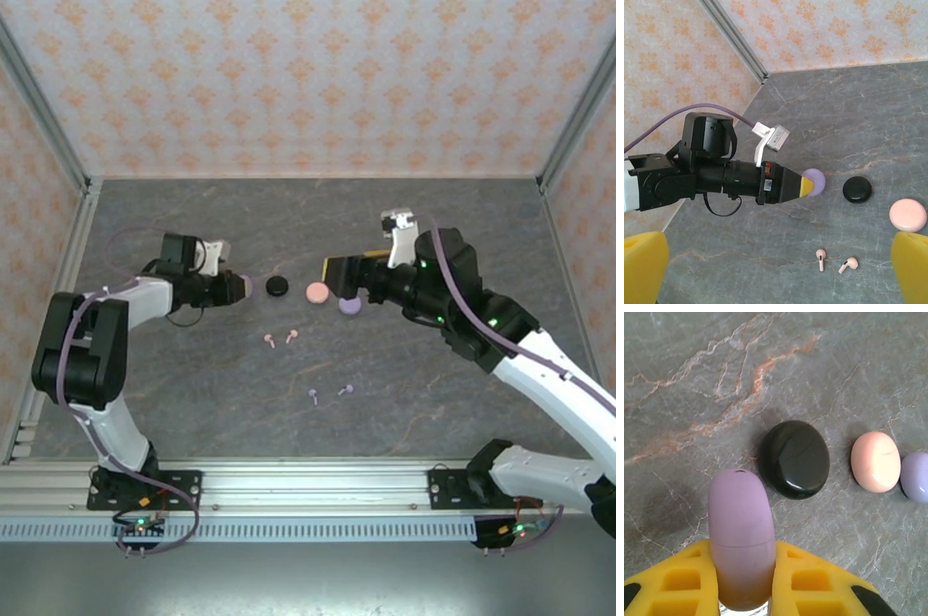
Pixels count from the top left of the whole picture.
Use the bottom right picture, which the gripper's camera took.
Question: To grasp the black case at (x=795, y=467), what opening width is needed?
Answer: 1.9 inches

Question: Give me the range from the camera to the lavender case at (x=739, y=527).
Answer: 2.7 inches

